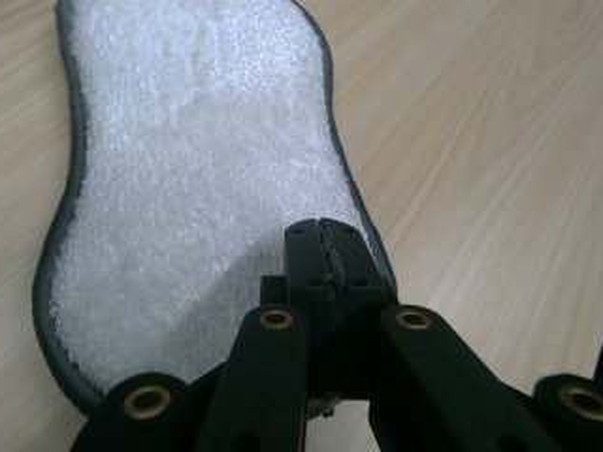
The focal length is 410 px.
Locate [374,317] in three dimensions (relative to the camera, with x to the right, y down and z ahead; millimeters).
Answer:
(13, 17, 76)

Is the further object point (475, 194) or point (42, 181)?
point (475, 194)

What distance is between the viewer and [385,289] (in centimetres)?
7.8

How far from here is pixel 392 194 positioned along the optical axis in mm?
156

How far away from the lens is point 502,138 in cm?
18.5

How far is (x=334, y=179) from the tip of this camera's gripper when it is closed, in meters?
0.033

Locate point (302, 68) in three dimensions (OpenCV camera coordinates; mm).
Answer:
(0, -62, 159)

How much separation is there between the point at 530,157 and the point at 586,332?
0.076 metres

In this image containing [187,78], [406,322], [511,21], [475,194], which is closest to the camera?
[406,322]

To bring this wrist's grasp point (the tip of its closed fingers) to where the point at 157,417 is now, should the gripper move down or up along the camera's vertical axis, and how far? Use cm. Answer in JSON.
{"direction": "down", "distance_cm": 1.8}

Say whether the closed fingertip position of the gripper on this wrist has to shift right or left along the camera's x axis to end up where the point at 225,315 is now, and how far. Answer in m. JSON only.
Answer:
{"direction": "left", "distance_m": 0.023}

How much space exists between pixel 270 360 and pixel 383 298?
0.091 ft

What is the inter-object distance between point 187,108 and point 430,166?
0.318 ft

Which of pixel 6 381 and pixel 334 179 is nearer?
pixel 6 381

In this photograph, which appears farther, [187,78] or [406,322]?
[187,78]

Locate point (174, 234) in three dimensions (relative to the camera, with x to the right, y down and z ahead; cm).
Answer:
(-3.2, 0.2, 10.2)

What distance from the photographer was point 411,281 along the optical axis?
0.143 m

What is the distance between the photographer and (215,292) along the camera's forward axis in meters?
0.099

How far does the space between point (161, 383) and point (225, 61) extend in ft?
0.417

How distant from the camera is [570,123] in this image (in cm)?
20.2

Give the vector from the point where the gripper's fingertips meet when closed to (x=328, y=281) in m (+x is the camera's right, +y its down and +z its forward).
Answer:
(0.000, 0.004, -0.033)

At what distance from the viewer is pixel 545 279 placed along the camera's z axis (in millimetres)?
160

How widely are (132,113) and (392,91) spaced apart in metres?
0.108

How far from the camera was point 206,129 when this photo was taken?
13.9 cm

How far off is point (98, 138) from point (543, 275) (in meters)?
0.168

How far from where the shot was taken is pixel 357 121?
0.166m

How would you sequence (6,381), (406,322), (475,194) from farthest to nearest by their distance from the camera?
(475,194) → (6,381) → (406,322)
